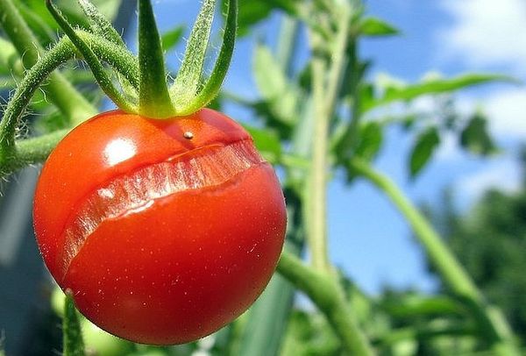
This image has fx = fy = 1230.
How far back from the lens is the green leaf @ 434,88 (m)? Tell me briefly.
About 0.607 meters from the camera.

